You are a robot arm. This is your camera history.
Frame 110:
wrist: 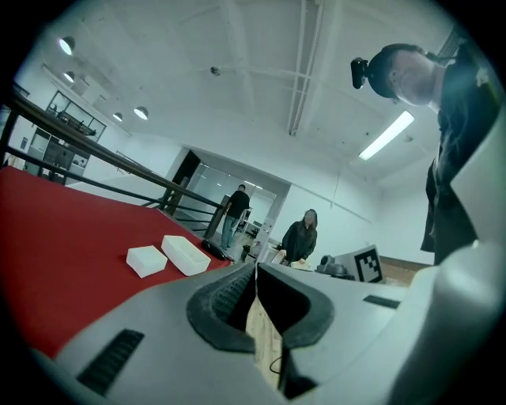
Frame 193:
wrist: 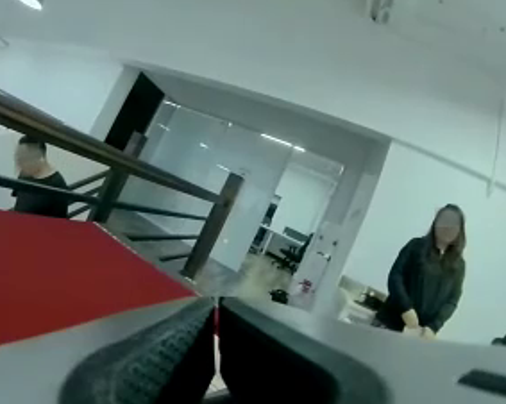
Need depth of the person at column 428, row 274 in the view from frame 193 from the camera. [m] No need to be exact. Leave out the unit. 1.7
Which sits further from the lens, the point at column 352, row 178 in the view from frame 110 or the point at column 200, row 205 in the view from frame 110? point at column 200, row 205 in the view from frame 110
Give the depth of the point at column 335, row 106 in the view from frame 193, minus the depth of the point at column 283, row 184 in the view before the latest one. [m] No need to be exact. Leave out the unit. -1.2
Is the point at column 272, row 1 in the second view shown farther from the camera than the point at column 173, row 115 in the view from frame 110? No
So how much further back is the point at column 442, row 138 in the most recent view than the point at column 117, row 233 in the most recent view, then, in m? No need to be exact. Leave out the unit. 1.4
